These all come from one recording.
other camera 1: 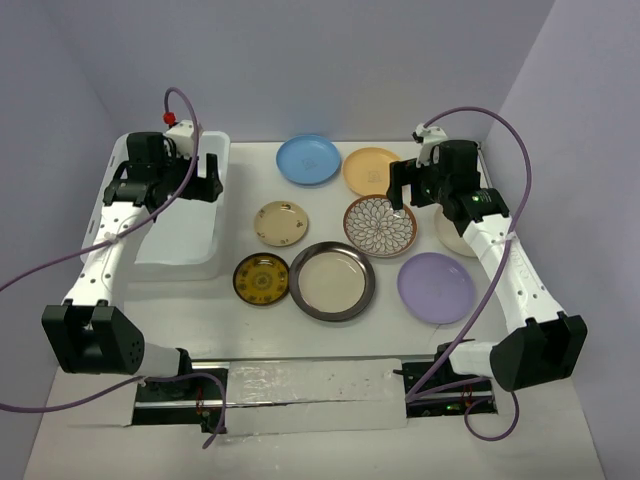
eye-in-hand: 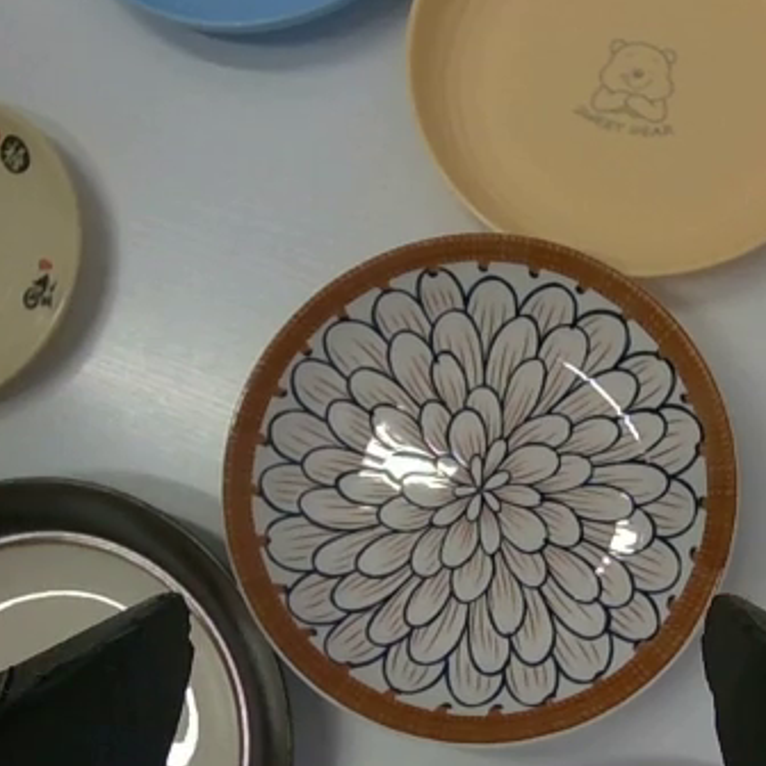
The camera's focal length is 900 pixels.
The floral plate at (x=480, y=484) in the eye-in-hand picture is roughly 20.4 cm across.
